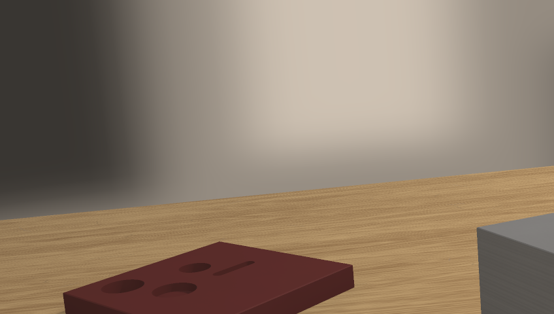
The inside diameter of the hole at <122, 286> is 2.4 cm.
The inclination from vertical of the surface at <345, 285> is 0°.
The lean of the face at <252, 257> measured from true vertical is 90°.
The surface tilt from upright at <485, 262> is 0°.
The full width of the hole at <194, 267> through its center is 1.9 cm.
